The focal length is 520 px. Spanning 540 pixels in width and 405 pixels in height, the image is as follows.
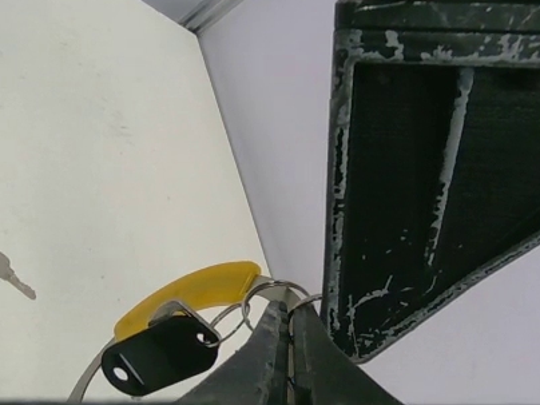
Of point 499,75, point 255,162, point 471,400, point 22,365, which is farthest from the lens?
point 255,162

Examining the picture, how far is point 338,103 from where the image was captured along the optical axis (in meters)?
0.10

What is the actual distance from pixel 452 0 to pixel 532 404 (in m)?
0.62

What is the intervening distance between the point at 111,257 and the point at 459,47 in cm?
48.6

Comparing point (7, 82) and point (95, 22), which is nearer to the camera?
point (7, 82)

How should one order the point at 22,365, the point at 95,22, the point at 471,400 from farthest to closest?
the point at 95,22
the point at 471,400
the point at 22,365

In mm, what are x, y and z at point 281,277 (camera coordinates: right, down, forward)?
(18, 114, 783)

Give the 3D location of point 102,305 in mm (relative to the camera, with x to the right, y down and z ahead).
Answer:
(-158, 98, 493)

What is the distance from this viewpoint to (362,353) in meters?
0.13

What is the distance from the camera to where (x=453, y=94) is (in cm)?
10.3

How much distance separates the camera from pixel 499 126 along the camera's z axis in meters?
0.10

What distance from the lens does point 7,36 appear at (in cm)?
56.0

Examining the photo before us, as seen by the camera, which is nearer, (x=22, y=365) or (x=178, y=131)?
(x=22, y=365)

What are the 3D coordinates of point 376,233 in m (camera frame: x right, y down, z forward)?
(0.024, 0.007, 0.118)

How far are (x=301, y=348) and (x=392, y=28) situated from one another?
0.06 metres

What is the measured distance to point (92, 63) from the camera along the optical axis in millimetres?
657

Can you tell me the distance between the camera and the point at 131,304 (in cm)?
52.3

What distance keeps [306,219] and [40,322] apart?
42.8 cm

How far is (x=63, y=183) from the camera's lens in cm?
52.8

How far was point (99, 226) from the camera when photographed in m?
0.54

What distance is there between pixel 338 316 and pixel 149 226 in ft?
1.63

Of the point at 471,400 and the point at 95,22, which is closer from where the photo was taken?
the point at 471,400

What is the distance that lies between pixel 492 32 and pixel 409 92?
0.02 m
